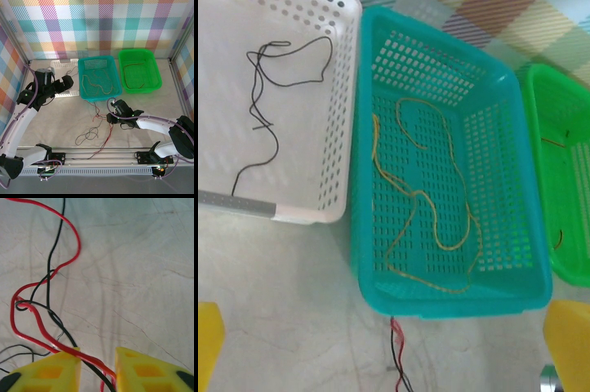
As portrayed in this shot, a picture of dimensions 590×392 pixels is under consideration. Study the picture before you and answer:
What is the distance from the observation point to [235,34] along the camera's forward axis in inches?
15.04

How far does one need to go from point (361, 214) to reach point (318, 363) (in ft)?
0.568

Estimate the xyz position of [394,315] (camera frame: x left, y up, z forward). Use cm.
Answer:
(0.0, -10.4, 28.1)

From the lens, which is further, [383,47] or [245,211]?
[383,47]

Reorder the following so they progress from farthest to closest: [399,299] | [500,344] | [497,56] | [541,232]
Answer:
[497,56] → [500,344] → [541,232] → [399,299]

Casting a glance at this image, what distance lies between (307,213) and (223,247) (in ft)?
0.344

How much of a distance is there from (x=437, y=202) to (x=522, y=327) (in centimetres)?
23.9

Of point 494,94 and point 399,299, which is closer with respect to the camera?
point 399,299

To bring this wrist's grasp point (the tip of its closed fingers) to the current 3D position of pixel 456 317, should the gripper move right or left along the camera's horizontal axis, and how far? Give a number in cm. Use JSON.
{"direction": "right", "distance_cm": 6.4}

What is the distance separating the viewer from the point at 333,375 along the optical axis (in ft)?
1.108

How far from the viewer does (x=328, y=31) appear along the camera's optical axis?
0.435 meters

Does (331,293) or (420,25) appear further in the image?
(420,25)

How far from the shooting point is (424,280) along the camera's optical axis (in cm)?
42.3

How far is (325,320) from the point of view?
34.9cm

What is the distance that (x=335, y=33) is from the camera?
17.14 inches

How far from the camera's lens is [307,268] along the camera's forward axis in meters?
0.355

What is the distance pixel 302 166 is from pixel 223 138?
0.300ft

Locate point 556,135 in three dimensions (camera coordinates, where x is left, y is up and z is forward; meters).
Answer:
(-0.344, 0.129, 0.692)

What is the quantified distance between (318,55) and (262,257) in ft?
0.927

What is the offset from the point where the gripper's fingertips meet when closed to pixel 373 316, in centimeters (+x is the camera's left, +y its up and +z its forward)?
(2.2, -10.8, 28.7)

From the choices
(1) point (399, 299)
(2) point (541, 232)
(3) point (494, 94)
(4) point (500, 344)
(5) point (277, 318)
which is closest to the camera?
(1) point (399, 299)

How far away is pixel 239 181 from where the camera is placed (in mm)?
338

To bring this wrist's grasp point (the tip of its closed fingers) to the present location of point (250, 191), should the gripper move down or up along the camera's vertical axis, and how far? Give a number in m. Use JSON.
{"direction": "up", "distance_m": 0.040}

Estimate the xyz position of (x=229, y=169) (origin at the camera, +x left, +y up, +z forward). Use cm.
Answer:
(17.6, 2.9, 33.6)

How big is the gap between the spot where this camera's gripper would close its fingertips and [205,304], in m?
0.049

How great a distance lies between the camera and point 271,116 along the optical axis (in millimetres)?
378

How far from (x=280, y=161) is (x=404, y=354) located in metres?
0.275
